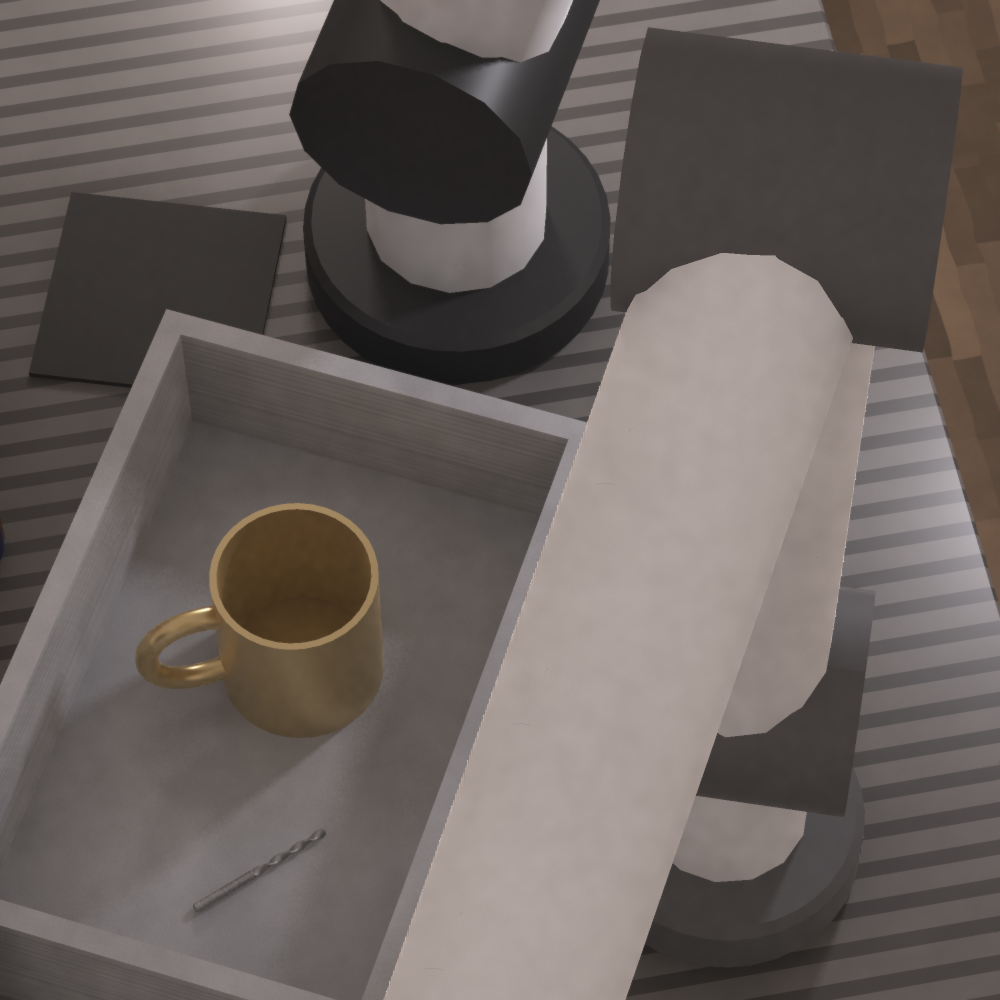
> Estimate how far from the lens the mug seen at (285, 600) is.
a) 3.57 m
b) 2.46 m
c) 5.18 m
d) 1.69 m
d
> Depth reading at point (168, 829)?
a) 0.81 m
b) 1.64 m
b
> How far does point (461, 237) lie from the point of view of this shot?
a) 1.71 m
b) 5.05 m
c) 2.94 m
a
